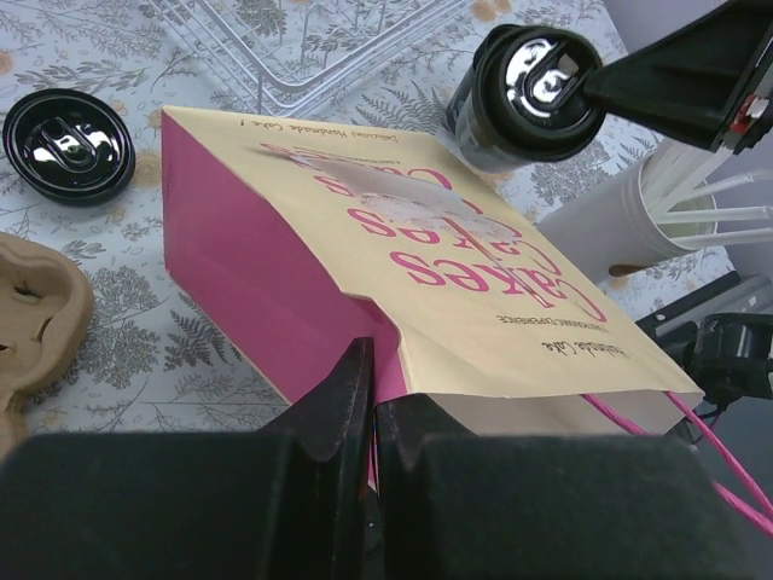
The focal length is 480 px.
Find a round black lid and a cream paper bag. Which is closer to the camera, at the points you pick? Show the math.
Round black lid: at (65, 141), depth ≈ 39.3 cm
Cream paper bag: at (315, 236), depth ≈ 16.3 cm
Depths: 16.3 < 39.3
Answer: cream paper bag
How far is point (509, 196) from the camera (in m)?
0.586
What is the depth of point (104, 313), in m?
0.405
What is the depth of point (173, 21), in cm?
49.0
